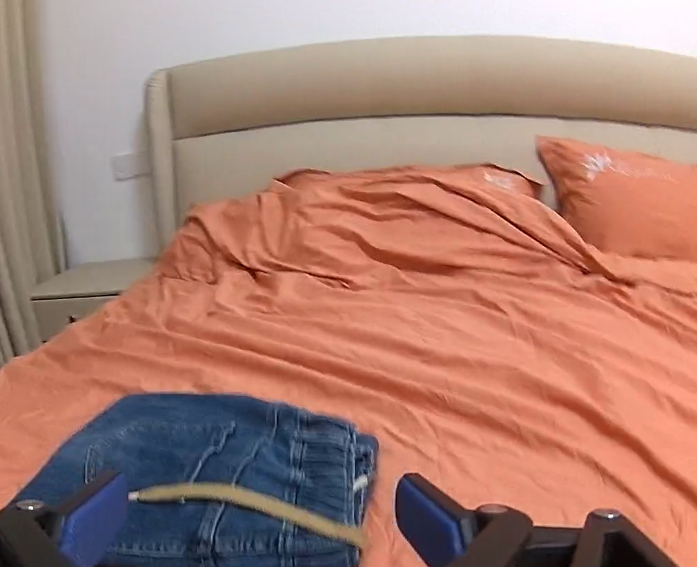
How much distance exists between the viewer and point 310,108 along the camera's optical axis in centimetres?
141.7

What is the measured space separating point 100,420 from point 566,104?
137.1 centimetres

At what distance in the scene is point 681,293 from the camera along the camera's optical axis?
2.978 feet

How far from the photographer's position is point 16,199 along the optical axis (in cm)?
138.2

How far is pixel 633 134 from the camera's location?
128.4 centimetres

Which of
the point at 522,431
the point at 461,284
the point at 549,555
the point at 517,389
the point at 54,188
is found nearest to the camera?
the point at 549,555

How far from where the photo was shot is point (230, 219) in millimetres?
1267

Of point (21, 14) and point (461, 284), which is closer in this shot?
point (461, 284)

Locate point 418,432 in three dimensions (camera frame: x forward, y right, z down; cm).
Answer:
(53.9, 7.9, 15.8)

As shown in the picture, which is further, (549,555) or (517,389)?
(517,389)

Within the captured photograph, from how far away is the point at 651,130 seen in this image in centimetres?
128.0

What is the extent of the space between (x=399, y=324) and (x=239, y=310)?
28.8 centimetres

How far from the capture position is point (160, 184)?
1.50m

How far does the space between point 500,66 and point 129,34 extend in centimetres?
117.0

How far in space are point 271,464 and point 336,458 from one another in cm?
5.9

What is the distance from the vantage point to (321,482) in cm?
41.6

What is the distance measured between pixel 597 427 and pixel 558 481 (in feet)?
0.36

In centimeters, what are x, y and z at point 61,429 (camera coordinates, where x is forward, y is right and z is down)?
(53.8, -34.8, 17.2)

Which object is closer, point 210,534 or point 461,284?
point 210,534

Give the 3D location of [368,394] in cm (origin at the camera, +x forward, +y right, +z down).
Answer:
(59.8, 2.5, 13.0)

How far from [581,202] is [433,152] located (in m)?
0.41

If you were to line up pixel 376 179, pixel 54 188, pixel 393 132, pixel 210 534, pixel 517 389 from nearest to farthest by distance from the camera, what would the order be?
pixel 210 534, pixel 517 389, pixel 376 179, pixel 393 132, pixel 54 188

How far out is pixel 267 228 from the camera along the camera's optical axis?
1176 mm
